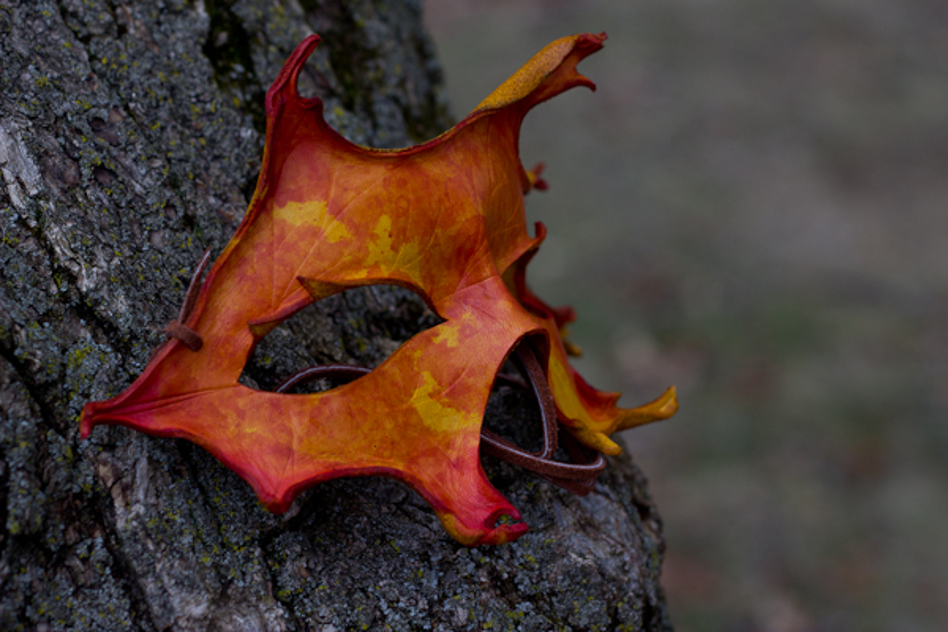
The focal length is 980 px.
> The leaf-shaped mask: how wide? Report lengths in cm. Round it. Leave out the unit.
16
